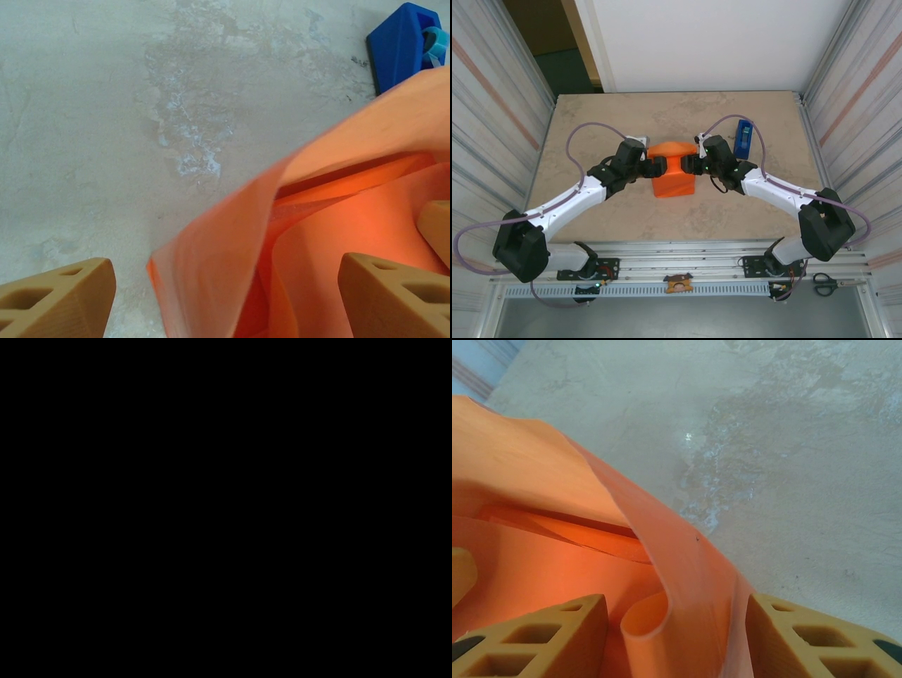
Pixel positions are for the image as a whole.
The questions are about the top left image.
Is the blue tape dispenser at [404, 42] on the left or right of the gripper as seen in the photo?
right
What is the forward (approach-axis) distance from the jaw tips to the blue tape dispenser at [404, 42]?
31.4 centimetres
